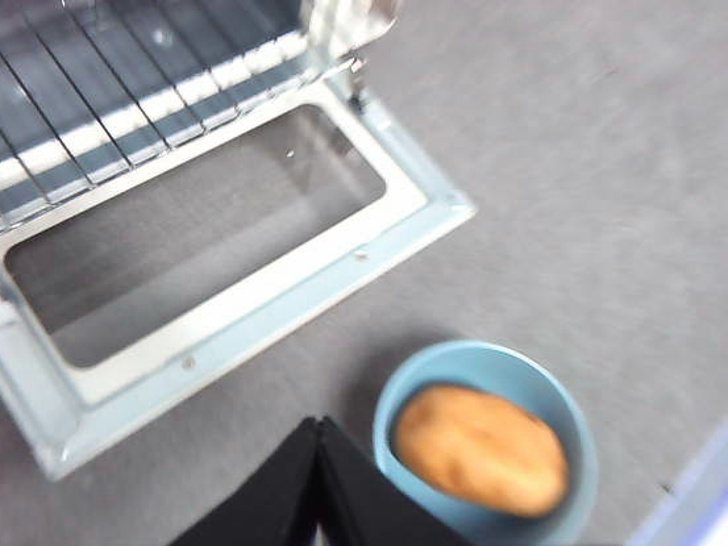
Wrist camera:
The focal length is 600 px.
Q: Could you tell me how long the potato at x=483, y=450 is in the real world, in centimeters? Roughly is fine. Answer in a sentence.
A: Taking its longest dimension, the potato at x=483, y=450 measures about 9 centimeters.
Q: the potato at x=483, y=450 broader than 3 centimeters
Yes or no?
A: yes
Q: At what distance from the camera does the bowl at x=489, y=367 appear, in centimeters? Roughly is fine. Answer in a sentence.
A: Measured from the camera, the bowl at x=489, y=367 is 35 centimeters away.
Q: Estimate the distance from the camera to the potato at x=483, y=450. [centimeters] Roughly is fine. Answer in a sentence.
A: The depth of the potato at x=483, y=450 is 32 centimeters.
